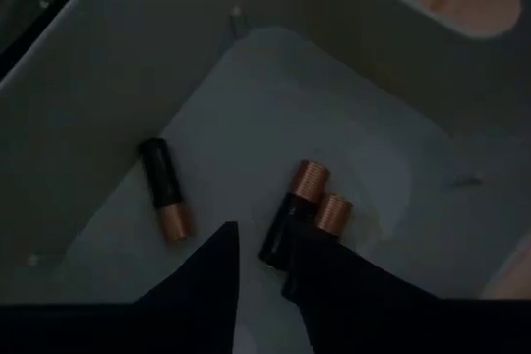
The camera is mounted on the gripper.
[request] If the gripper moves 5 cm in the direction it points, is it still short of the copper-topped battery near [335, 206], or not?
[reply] no
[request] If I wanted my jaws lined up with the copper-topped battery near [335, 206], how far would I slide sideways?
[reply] right by 3.2 cm
